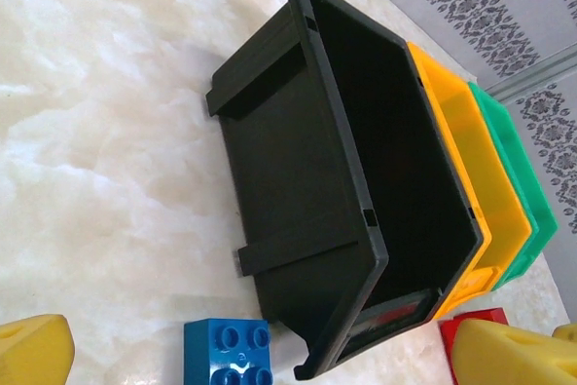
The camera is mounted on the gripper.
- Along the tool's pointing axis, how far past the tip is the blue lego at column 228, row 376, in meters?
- About 0.03 meters, forward only.
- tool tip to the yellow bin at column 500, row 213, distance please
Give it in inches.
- About 11 inches from the yellow bin at column 500, row 213.
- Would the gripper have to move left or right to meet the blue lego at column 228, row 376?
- Confirmed: left.
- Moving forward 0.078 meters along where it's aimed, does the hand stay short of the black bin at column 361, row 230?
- no
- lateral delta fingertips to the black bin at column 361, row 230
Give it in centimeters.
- Roughly 4 centimeters to the right for the black bin at column 361, row 230.
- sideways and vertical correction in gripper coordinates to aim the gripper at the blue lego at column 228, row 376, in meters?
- The sideways and vertical offset from the gripper's axis to the blue lego at column 228, row 376 is 0.01 meters to the left and 0.06 meters down.
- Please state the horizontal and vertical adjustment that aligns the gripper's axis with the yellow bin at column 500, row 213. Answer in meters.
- In the gripper's frame, pointing the fingers straight at the yellow bin at column 500, row 213 calls for a shift of 0.19 meters to the right and 0.08 meters down.
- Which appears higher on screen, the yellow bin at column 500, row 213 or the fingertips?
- In the image, the yellow bin at column 500, row 213 appears higher than the fingertips.
